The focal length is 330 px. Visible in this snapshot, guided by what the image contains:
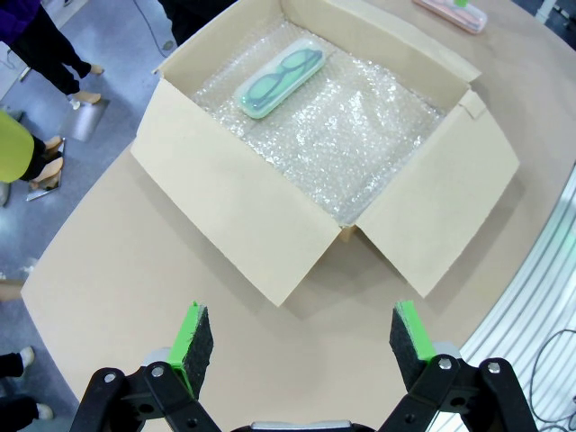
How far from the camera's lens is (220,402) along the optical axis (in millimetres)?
400

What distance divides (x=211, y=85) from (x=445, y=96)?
1.215 ft

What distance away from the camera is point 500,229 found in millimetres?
400

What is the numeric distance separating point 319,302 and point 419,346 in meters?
0.322

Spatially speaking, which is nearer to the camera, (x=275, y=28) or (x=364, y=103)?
(x=364, y=103)

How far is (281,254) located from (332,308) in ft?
0.359

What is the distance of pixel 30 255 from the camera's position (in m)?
1.578

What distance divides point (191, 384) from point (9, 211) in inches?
98.44

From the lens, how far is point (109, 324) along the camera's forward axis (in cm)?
44.8

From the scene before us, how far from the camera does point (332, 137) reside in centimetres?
45.7

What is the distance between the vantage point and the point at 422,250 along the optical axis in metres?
0.347

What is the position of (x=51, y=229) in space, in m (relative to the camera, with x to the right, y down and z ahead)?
(-1.400, 0.054, 1.585)

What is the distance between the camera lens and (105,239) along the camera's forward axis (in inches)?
18.98

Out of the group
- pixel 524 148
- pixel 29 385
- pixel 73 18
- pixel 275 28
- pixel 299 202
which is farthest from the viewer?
pixel 73 18

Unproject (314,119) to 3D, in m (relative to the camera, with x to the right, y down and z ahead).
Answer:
(0.040, -0.151, 0.468)

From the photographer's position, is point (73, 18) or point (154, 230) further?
point (73, 18)

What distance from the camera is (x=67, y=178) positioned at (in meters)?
1.645

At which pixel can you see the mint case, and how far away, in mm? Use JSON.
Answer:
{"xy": [279, 77], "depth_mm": 465}
